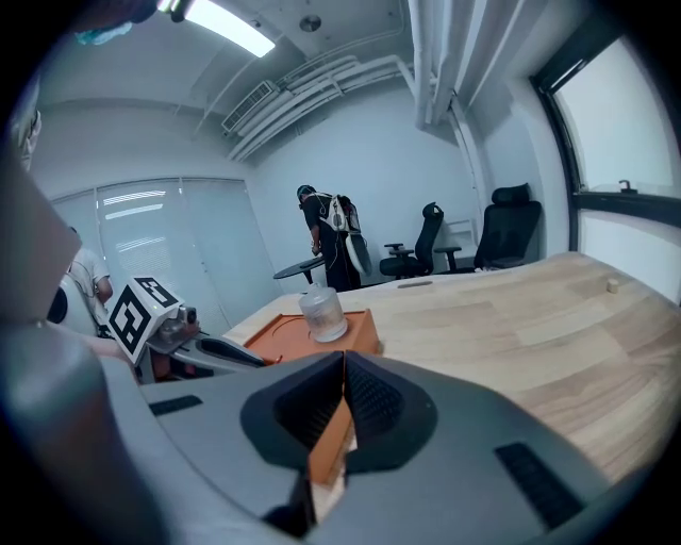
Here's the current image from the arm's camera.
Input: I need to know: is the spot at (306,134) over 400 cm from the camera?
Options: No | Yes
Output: No
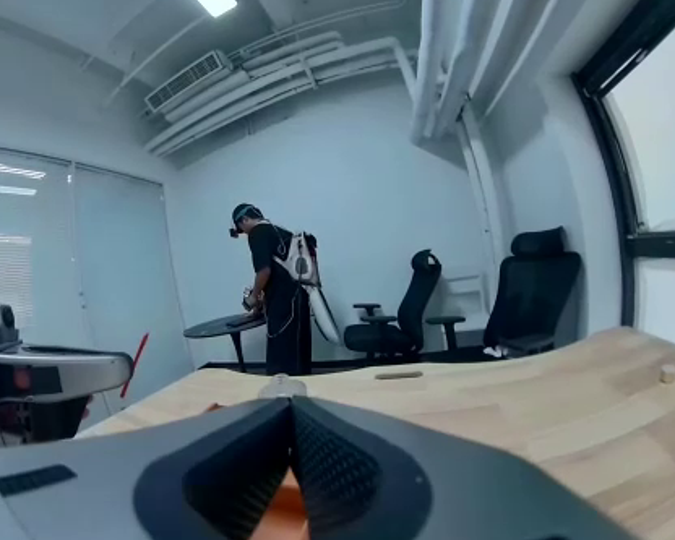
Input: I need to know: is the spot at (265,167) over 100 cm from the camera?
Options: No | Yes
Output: Yes
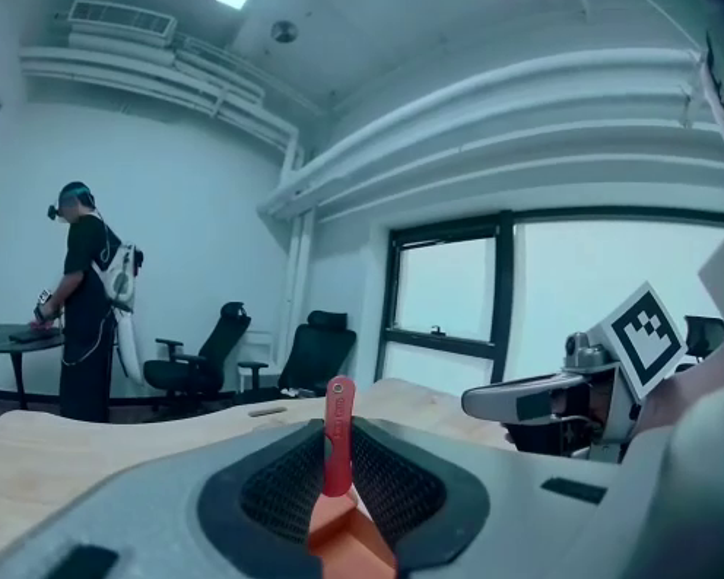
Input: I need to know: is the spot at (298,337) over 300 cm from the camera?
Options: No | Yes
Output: No
